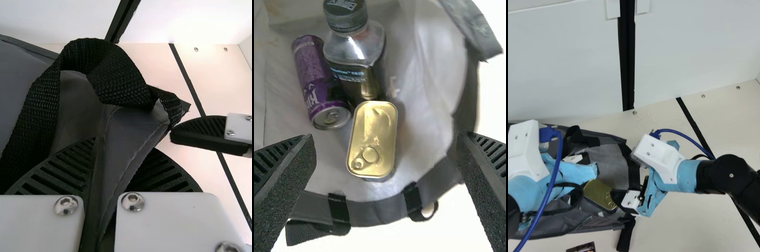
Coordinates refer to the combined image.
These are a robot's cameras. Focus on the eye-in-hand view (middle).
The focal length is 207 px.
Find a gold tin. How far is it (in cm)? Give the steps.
Location: (373, 138)
Edges: (368, 178), (377, 101)
Size in pixels = √((377 - 368)² + (178 - 101)²) = 78 px
True size ≈ 9.6 cm
Depth = focal length × true size / size in pixels = 207 × 9.6 / 78 = 25.5 cm
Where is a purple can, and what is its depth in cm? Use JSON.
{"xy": [317, 78], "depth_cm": 27.7}
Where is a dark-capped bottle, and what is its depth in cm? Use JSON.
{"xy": [356, 53], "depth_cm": 19.8}
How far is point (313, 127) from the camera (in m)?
0.306
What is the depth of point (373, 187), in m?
0.268
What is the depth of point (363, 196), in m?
0.262
